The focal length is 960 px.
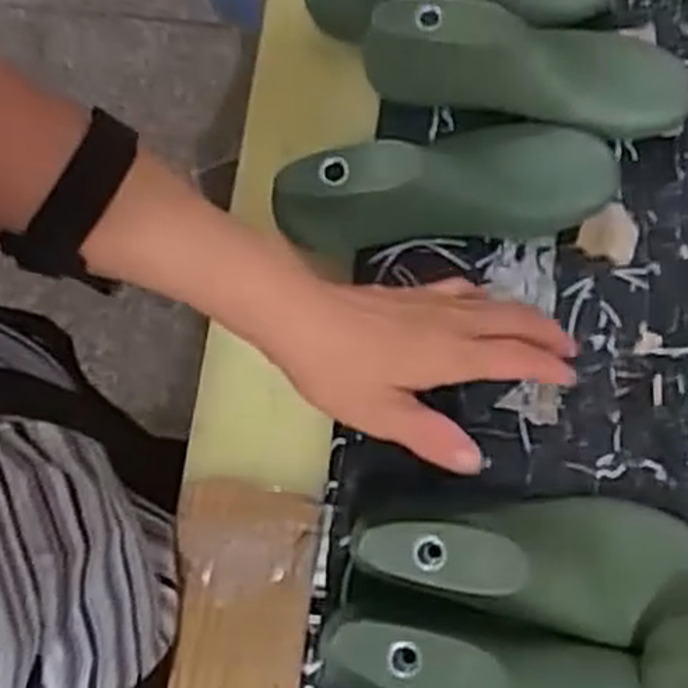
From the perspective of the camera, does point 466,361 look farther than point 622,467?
No

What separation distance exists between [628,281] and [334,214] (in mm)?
178

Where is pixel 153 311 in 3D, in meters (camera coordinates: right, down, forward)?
(-0.263, -0.048, 1.378)

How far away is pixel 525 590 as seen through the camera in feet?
1.446

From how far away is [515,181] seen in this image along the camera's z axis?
538mm

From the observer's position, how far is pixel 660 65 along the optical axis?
56.3cm

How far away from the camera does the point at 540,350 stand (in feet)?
1.535

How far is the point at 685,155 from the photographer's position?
57.0 centimetres

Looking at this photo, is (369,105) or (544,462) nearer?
(544,462)

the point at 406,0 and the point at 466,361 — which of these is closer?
the point at 466,361

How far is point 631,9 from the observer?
59.9 centimetres

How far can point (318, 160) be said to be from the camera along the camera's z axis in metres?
0.509

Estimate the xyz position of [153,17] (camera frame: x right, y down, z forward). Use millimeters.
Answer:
(-296, -513, 1520)

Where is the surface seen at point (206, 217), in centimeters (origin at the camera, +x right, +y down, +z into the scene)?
(-5.9, -5.6, 42.6)

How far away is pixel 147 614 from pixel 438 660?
13.8 centimetres

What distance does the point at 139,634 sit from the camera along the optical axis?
46.0cm

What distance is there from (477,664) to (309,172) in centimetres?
25.7

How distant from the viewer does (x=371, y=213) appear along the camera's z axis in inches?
20.35

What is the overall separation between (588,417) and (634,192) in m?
0.143

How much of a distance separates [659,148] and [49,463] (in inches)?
15.30

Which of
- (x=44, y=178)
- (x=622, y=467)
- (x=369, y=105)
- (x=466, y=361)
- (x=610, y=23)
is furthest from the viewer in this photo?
(x=369, y=105)

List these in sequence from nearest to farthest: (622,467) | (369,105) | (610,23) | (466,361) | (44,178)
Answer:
(44,178) < (466,361) < (622,467) < (610,23) < (369,105)

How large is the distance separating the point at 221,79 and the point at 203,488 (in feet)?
3.525
